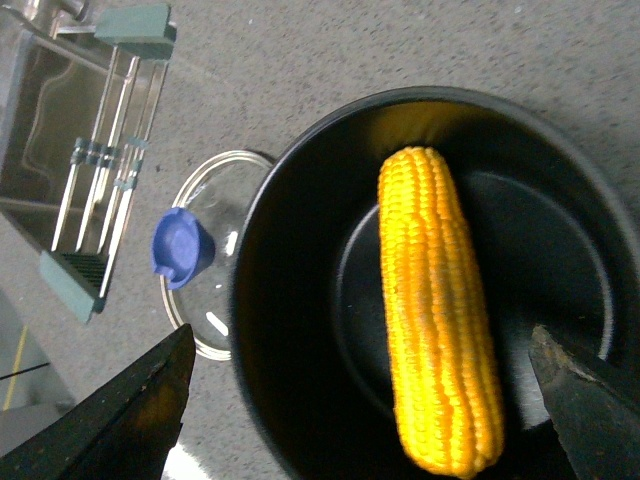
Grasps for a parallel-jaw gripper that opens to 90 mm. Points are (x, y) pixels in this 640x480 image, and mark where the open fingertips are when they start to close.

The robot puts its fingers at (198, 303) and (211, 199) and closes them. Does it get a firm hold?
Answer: Yes

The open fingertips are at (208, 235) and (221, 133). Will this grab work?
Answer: No

